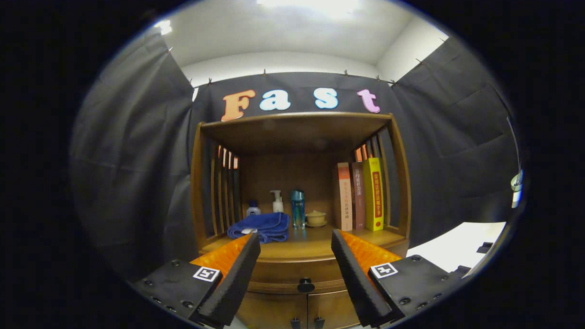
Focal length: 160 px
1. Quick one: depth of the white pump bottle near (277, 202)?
65.7cm
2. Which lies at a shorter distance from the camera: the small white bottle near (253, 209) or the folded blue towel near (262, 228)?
The folded blue towel
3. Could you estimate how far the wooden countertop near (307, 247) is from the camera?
37.2cm
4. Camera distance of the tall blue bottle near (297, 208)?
63.3cm
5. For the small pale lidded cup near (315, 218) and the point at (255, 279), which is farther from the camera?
The small pale lidded cup near (315, 218)
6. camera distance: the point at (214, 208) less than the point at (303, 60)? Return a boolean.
True
